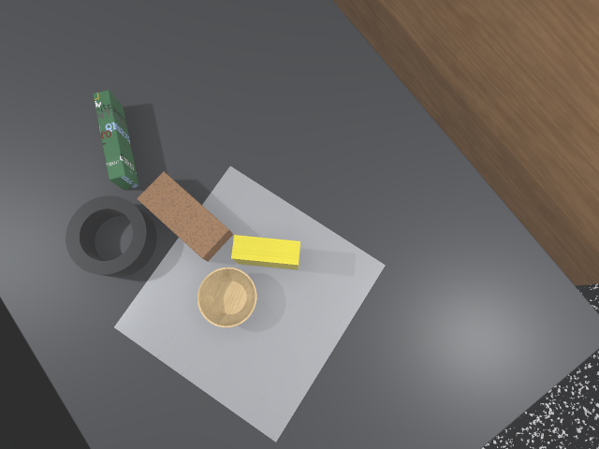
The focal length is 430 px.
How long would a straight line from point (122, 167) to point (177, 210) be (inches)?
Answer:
4.0
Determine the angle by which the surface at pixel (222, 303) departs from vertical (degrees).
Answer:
90
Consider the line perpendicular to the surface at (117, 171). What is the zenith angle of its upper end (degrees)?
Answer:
1
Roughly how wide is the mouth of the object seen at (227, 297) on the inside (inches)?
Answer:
3.1
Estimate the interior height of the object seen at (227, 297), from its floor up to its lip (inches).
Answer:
1.2
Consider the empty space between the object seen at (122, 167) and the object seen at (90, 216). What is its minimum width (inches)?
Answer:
0.8
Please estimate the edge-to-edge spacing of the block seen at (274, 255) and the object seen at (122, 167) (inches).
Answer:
7.3
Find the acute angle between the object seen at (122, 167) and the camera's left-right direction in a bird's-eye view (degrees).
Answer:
75
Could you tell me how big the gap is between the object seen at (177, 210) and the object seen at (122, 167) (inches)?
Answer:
1.2
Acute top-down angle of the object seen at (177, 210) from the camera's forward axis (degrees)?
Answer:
50
